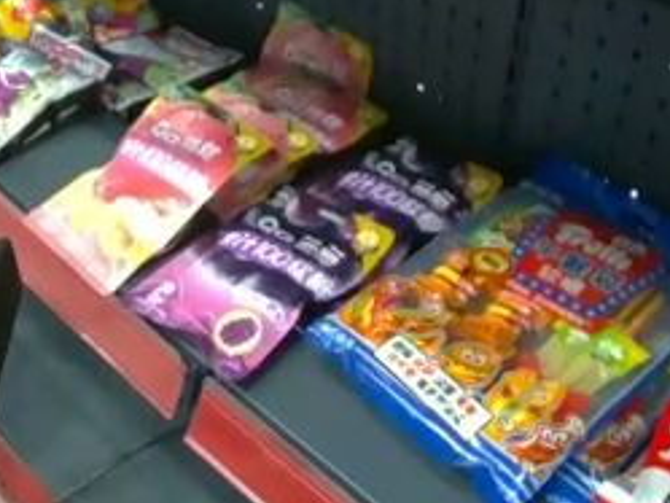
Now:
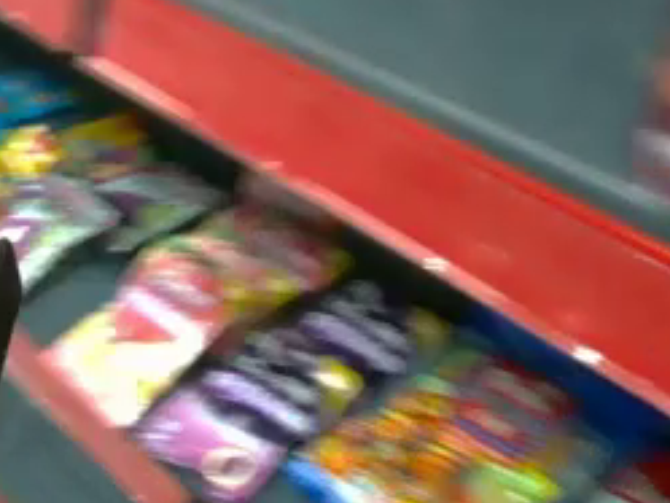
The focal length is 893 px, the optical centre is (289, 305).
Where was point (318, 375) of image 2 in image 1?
[347, 234]
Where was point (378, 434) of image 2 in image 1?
[417, 291]
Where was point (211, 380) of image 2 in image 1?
[219, 240]
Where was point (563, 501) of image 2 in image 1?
[649, 366]
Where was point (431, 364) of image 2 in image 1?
[484, 219]
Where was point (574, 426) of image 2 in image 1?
[663, 285]
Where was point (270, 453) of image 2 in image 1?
[282, 314]
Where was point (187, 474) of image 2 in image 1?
[183, 340]
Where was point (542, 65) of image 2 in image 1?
out of view
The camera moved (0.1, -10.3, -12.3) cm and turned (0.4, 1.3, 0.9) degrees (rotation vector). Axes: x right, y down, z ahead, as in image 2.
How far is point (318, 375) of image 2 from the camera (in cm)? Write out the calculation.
In image 1: (347, 234)
Lens distortion: small
Without the rotation = (347, 234) rotated by (-0.4, -1.3, -0.9) degrees = (326, 240)
Parallax in y = 240 - 375 = -135 px
Pixels from centre = 240 - 305 = -65 px
Depth = (focal length * move down - pixels from centre * move ahead) / parallax = (893 * (-10.3) - (-65) * (-12.3)) / (-135) = (-9197.9 - 799.5) / (-135) = -9997.4 / (-135) = 74.1 cm
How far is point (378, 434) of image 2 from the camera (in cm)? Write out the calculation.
In image 1: (417, 291)
Lens distortion: small
Without the rotation = (417, 291) rotated by (-0.4, -1.3, -0.9) degrees = (396, 295)
Parallax in y = 295 - 434 = -139 px
Pixels from centre = 295 - 305 = -10 px
Depth = (focal length * move down - pixels from centre * move ahead) / parallax = (893 * (-10.3) - (-10) * (-12.3)) / (-139) = (-9197.9 - 123) / (-139) = -9320.9 / (-139) = 67.1 cm
